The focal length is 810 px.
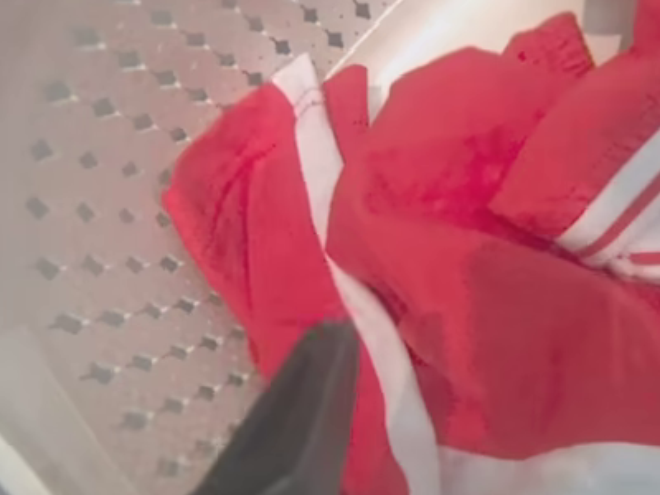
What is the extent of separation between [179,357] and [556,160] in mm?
100

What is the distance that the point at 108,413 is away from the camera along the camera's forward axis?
0.571 ft

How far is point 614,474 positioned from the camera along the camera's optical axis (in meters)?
0.163

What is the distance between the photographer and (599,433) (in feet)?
0.556

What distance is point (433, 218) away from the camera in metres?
0.197

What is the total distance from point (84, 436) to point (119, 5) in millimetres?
87

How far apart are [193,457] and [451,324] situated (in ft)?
0.201

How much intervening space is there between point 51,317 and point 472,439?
0.091 metres

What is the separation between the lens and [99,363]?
18.1 cm

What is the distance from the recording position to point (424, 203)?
0.658 feet

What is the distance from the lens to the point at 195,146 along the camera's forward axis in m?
0.225

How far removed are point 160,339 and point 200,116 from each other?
0.201 ft

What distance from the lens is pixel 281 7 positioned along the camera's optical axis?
221 millimetres

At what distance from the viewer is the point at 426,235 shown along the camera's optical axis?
192mm

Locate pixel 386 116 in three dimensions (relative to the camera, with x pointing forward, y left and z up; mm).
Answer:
(209, -14, 34)

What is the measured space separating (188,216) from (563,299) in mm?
100

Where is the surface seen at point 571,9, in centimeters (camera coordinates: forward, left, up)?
(22.9, -7.0, 7.1)

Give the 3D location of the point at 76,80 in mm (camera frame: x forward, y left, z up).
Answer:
(185, 52, 35)
